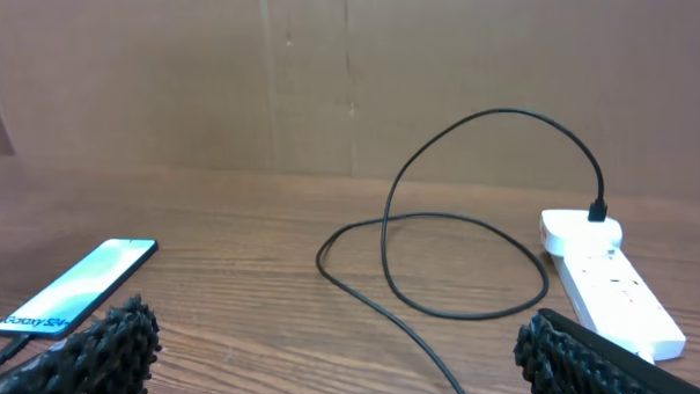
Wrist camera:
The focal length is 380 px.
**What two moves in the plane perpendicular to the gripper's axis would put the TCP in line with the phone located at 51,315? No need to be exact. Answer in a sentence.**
It's 292 millimeters left and 195 millimeters down in the gripper's frame.

